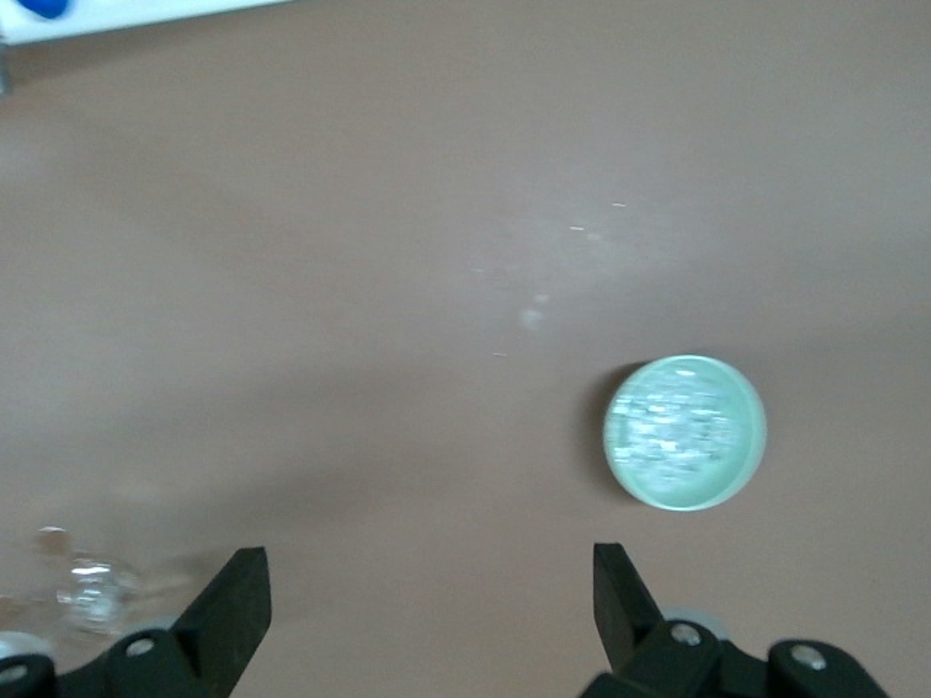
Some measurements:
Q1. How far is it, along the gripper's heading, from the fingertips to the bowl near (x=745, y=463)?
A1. 12.6 in or so.

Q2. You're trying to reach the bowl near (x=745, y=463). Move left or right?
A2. I'd say right.

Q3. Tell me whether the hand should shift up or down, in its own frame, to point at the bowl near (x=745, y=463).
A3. It's down in the gripper's frame.

